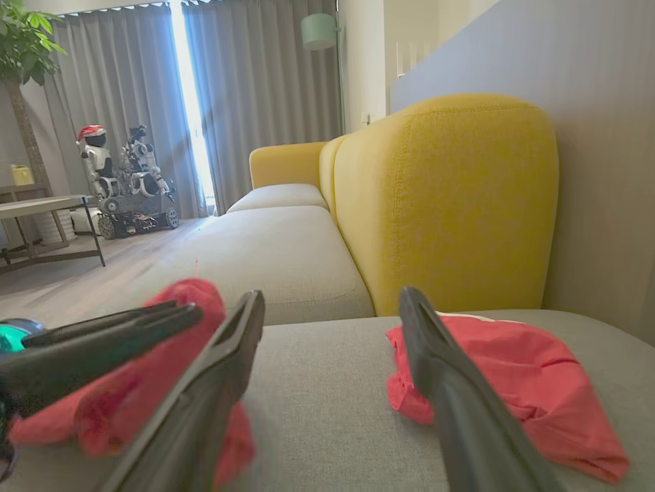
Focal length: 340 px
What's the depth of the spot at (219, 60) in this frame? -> 346.5 cm.
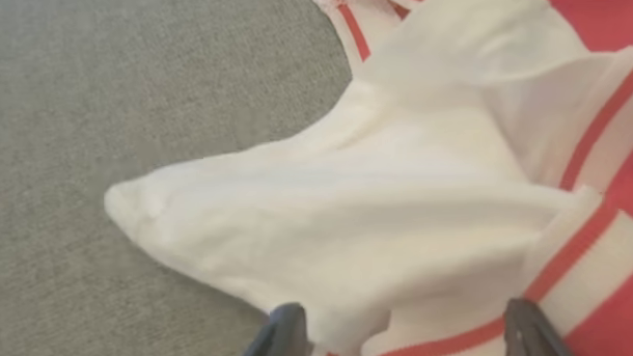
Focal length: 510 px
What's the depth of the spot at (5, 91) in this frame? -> 19.6 cm.
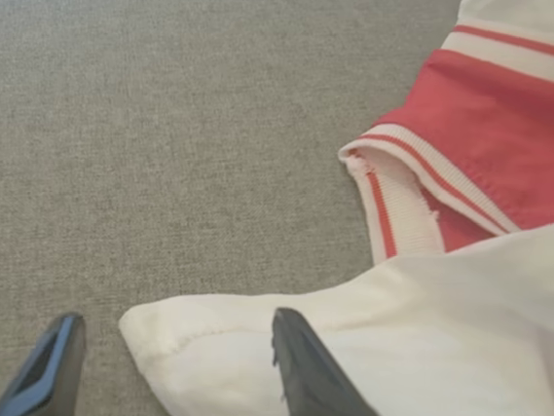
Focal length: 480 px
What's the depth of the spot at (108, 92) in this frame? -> 19.2 cm.
